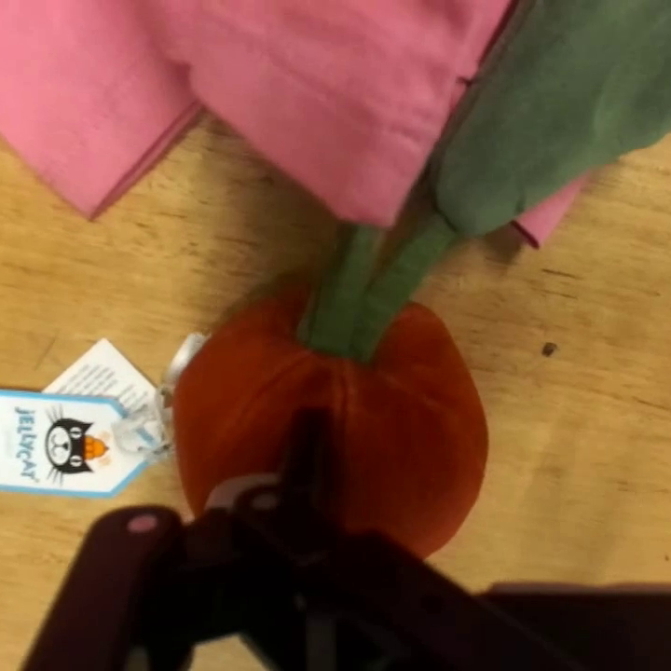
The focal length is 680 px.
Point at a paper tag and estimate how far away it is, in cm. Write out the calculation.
Position in the image: (47, 455)
Endpoints: (56, 493), (63, 395)
Size in pixels = √((63 - 56)² + (493 - 395)²) = 98 px
True size ≈ 3.2 cm
Distance from the camera = focal length · true size / size in pixels = 680 · 3.2 / 98 = 22.2 cm
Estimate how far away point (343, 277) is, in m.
0.166
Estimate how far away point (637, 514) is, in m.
0.231
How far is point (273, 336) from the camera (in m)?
0.176
